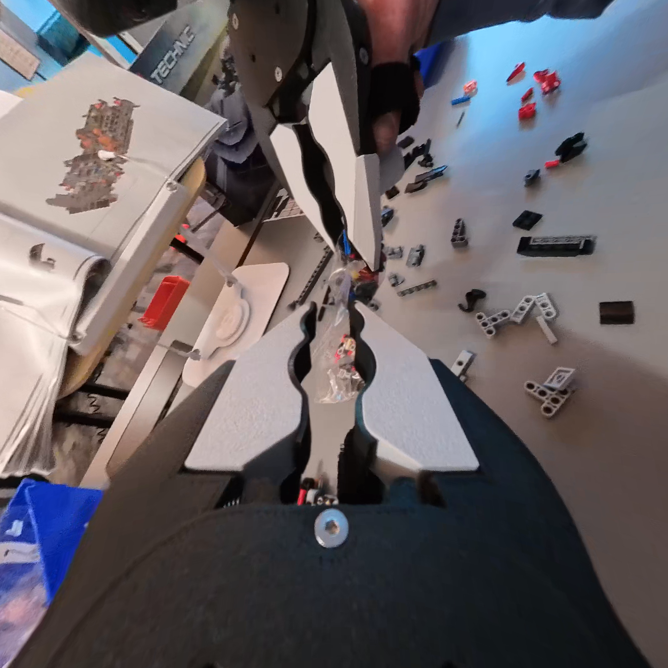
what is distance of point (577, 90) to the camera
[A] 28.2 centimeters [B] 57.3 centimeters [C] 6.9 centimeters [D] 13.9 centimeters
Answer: [A]
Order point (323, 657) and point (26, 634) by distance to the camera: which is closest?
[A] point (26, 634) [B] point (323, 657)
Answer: [B]
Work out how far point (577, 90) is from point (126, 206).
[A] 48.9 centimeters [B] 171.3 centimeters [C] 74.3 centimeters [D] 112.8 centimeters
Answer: [A]
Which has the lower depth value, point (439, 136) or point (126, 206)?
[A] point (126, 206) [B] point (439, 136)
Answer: [A]
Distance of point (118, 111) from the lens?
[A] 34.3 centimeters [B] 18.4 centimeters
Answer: [A]
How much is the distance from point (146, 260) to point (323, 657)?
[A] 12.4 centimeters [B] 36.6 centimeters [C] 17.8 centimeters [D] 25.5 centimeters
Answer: [B]
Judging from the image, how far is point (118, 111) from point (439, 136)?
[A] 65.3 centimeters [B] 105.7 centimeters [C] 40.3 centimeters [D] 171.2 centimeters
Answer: [C]
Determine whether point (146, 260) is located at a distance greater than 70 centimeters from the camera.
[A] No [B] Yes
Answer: [A]
